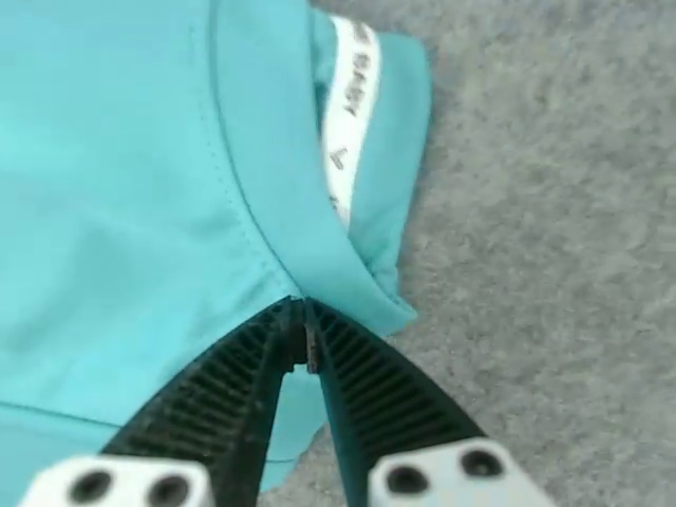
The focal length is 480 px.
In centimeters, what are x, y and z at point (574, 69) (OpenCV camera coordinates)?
(6.1, -4.5, 12.2)

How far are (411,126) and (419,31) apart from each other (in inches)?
0.88

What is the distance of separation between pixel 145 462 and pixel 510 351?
0.113 meters

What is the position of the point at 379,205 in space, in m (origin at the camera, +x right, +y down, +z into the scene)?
(0.013, -0.011, 0.129)

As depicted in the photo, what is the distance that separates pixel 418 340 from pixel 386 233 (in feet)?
0.123

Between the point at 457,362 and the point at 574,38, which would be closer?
the point at 574,38

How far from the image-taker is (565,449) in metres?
0.166

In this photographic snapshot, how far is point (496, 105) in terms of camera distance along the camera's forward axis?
0.407 feet

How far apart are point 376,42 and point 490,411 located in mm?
119

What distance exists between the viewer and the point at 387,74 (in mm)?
119

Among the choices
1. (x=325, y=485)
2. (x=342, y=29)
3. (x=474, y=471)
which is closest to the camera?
(x=474, y=471)

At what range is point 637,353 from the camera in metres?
0.153

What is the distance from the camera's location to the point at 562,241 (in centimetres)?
13.8

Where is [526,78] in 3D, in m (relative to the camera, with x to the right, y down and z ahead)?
(0.049, -0.043, 0.122)

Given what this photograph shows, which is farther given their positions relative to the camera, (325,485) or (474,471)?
(325,485)

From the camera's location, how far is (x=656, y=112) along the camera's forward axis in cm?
12.7

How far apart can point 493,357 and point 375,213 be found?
62mm

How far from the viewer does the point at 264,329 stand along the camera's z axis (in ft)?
0.380

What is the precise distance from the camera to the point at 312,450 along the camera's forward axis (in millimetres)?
159

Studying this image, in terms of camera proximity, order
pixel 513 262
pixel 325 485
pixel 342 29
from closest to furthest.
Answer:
1. pixel 342 29
2. pixel 513 262
3. pixel 325 485

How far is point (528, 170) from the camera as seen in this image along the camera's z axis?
0.428ft

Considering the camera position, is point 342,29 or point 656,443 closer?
point 342,29

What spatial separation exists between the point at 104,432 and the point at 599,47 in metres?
0.179
